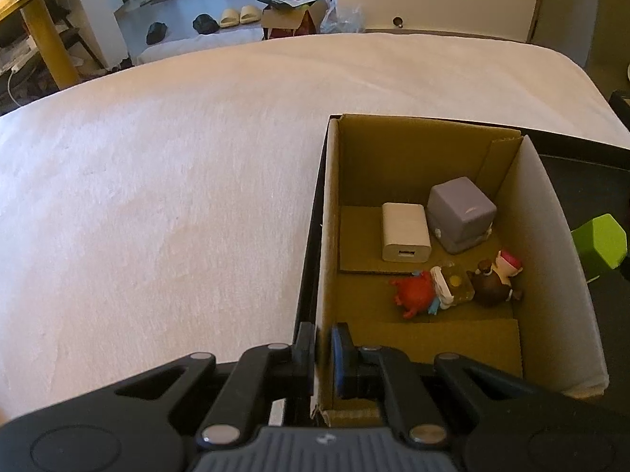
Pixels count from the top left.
In the image, which direction should the green block located at (x=600, y=240) be nudged to increase its distance from the grey cube located at (x=460, y=215), right or left?
Options: right | left
right
If the robot exchanged the positions of the white charger and the green block located at (x=600, y=240), would the white charger appear on the left or right of the green block located at (x=600, y=240)?
Options: right | left
right
If this image were split down the middle into two tiles, which tile would hold the grey cube located at (x=460, y=215), right or left?
Options: right | left
right
